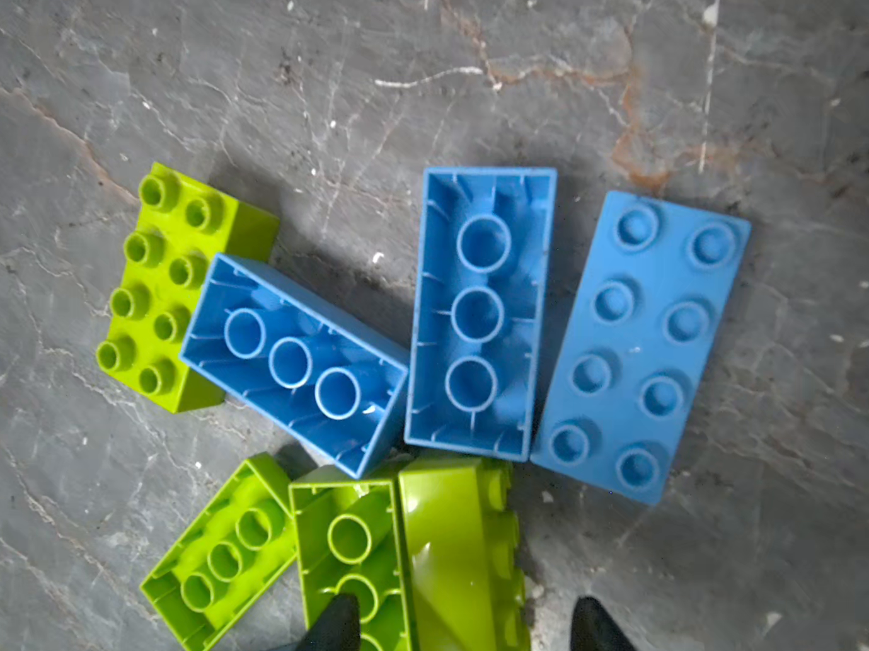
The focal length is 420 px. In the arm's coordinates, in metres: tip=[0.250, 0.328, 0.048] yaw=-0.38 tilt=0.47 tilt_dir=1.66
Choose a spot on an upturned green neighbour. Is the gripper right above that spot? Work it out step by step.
Upturned green neighbour: pixel (349, 539)
Where the gripper would land: (467, 600)
Offset right in the picture ≈ -0.037 m
Offset up in the picture ≈ 0.004 m
Picture right, in the arm's axes = (cos(yaw), sin(yaw)) = (cos(-0.38), sin(-0.38)) = (0.929, -0.371)
Picture up, in the arm's axes = (-sin(yaw), cos(yaw)) = (0.371, 0.929)
Move = offset right × picture right + offset up × picture up = -0.037 × (0.929, -0.371) + 0.004 × (0.371, 0.929) = (-0.033, 0.017) m
Target = tip + move = (0.250, 0.328) + (-0.033, 0.017) = (0.217, 0.345) m
Distance to move = √((-0.033)² + 0.017²) = 0.037 m
Lined up (within 0.02 m)? 0.037 ≥ 0.02, so no
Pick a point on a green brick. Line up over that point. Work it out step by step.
Green brick: pixel (456, 558)
Where the gripper would land: (467, 600)
Offset right in the picture ≈ -0.003 m
Offset up in the picture ≈ 0.010 m
Picture right, in the arm's axes = (cos(yaw), sin(yaw)) = (cos(-0.38), sin(-0.38)) = (0.929, -0.371)
Picture up, in the arm's axes = (-sin(yaw), cos(yaw)) = (0.371, 0.929)
Move = offset right × picture right + offset up × picture up = -0.003 × (0.929, -0.371) + 0.010 × (0.371, 0.929) = (0.001, 0.010) m
Target = tip + move = (0.250, 0.328) + (0.001, 0.010) = (0.251, 0.338) m
Distance to move = √(0.001² + 0.010²) = 0.010 m
Lined up before moving (within 0.02 m)? 0.010 < 0.02, so yes
